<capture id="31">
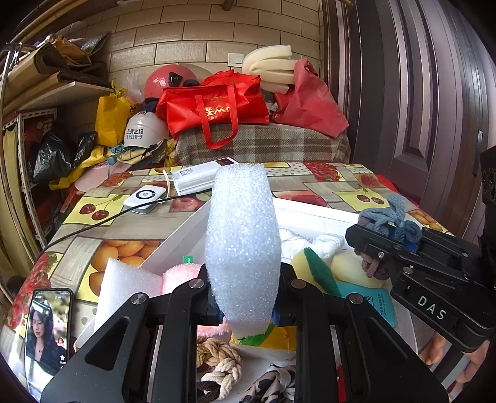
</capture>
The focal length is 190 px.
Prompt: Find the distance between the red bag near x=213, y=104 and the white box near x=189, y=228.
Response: Measured in 3D, the distance from the red bag near x=213, y=104 to the white box near x=189, y=228 is 51.9 cm.

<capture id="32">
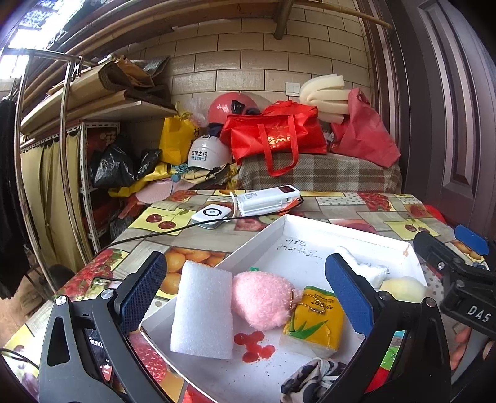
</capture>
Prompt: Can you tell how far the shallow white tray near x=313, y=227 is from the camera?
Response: The shallow white tray near x=313, y=227 appears at a camera distance of 31.9 cm.

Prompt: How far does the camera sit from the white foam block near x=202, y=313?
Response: The white foam block near x=202, y=313 is at a depth of 13.3 cm.

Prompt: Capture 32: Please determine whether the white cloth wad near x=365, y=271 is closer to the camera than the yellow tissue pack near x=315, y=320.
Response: no

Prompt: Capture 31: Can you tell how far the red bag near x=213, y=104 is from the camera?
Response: The red bag near x=213, y=104 sits 59.2 cm from the camera.

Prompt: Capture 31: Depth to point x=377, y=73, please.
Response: The distance from the camera to point x=377, y=73 is 60.1 cm.

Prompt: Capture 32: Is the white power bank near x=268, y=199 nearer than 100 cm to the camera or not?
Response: yes

